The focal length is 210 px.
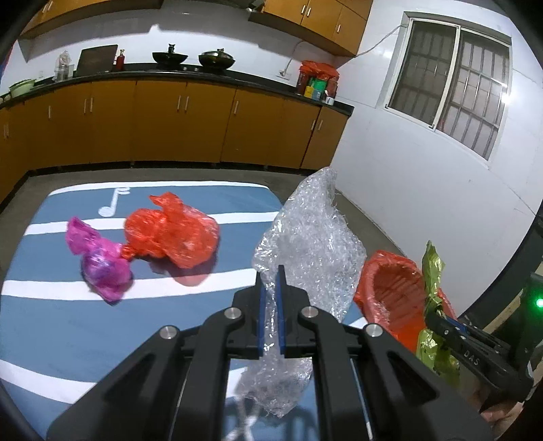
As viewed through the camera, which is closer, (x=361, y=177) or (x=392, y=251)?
(x=392, y=251)

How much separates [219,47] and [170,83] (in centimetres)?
79.0

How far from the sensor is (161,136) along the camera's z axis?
4.313 feet

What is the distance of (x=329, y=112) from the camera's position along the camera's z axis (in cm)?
172.7

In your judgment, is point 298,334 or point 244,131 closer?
point 298,334

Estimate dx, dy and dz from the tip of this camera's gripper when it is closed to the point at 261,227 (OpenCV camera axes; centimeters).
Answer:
(-1.5, -2.4, 25.0)

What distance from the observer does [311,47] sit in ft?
5.557

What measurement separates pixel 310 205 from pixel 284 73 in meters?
2.296

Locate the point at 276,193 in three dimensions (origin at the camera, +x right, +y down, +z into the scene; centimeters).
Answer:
(4.4, -22.4, 162.3)

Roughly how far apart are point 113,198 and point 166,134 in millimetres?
1262

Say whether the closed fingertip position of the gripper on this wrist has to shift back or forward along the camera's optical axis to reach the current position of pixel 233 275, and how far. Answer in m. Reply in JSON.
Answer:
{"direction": "forward", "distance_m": 0.144}

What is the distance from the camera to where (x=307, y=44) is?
5.434 ft

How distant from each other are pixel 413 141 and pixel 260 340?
5.898 ft

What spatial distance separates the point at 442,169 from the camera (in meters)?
1.092

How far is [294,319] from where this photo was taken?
78 mm

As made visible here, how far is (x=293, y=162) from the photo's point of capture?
6.404ft

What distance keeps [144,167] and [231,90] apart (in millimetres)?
909

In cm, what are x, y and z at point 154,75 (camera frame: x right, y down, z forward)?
(-79.7, -100.9, 100.2)

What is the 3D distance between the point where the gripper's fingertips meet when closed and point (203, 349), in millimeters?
77

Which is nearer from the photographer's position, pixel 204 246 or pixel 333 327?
pixel 333 327

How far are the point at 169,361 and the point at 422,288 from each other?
0.542m

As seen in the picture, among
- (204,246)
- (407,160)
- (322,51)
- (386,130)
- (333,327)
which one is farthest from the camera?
(322,51)

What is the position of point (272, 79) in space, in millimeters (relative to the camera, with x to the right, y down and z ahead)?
(20, -1499, 1824)

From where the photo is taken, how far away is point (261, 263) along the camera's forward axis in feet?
0.399

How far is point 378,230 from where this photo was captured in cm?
163.0

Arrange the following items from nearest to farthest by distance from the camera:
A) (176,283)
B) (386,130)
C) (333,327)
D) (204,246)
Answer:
(333,327), (176,283), (204,246), (386,130)

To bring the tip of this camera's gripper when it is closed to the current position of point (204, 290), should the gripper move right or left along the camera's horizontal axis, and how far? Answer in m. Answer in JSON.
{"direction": "left", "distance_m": 0.082}
